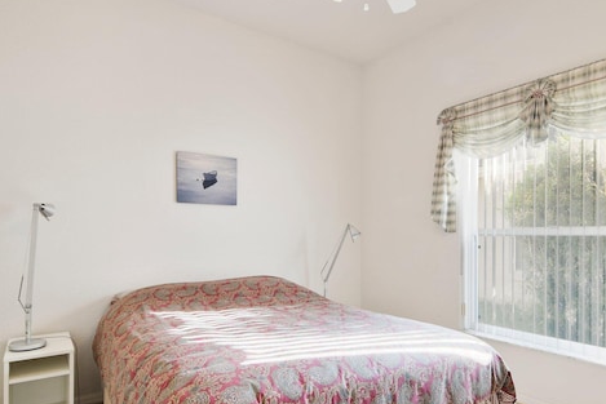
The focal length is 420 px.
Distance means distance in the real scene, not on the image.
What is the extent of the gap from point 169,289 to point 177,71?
1638 millimetres

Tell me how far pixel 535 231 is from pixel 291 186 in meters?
1.97

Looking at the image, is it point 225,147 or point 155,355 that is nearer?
point 155,355

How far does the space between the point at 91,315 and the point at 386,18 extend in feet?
10.2

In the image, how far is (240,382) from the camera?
1376 mm

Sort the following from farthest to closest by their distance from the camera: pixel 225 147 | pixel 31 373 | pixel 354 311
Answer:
pixel 225 147
pixel 354 311
pixel 31 373

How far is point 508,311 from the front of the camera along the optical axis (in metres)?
2.97

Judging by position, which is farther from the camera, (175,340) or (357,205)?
(357,205)

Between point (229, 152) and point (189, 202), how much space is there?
1.75 ft

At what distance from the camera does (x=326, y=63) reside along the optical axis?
160 inches

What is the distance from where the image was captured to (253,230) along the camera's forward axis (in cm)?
350

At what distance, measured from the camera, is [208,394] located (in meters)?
1.30

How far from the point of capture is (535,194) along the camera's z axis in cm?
284

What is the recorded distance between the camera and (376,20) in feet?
11.2

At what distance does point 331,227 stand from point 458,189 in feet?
4.01

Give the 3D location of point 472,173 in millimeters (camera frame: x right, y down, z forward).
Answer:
(1349, -220, 3312)

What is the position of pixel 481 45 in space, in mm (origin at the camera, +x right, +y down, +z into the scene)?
(1341, -1166, 3187)

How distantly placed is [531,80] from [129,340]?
2.95m

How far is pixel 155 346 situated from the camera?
1.81 metres

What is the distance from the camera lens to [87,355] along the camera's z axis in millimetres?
2732

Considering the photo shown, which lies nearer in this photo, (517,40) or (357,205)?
(517,40)

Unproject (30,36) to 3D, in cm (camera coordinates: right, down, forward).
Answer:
(-170, -103, 270)

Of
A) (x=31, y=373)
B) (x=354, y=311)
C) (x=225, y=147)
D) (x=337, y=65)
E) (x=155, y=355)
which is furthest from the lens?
(x=337, y=65)
